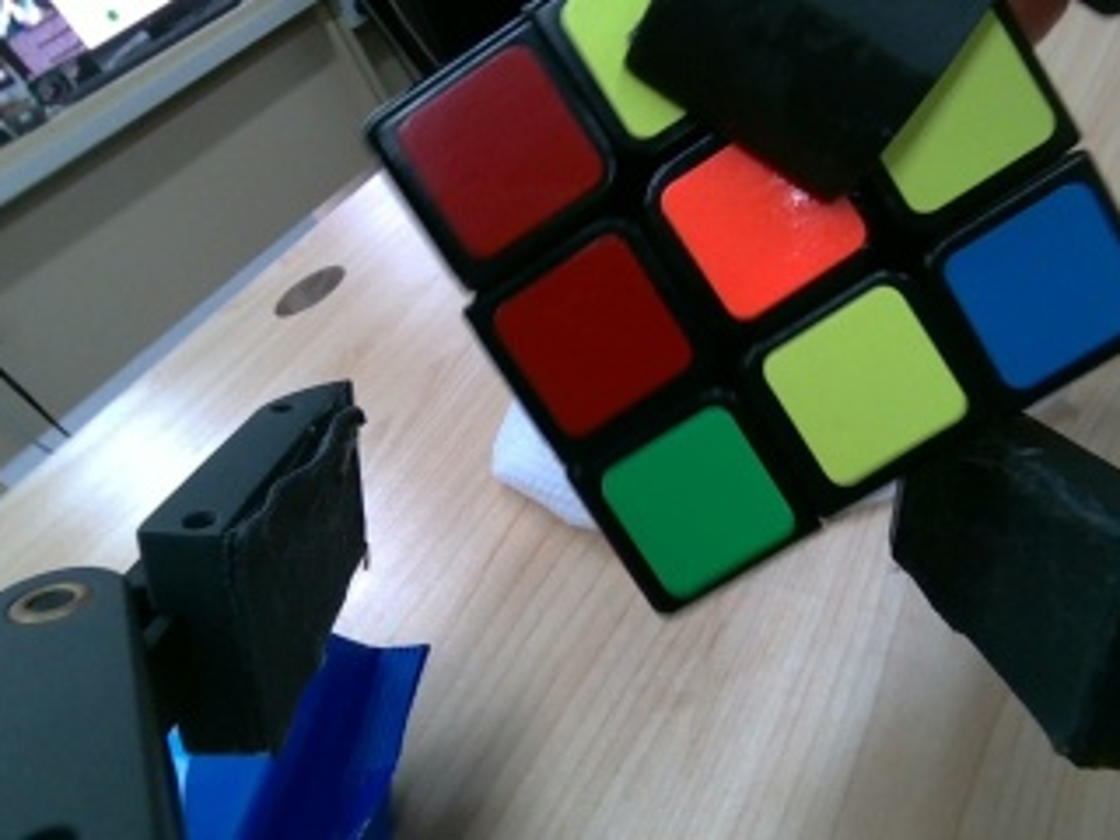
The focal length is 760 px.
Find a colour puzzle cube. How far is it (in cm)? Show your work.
Pixel: (757, 341)
Edges: (501, 369), (1033, 58)
Size in the image = √((1033 − 501)² + (369 − 58)²) = 616 px
Actual size ≈ 6.4 cm
Distance from the camera = focal length × actual size / size in the image = 760 × 6.4 / 616 = 7.9 cm
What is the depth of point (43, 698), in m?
0.05
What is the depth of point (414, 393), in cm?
32.1
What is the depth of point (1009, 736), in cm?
14.2
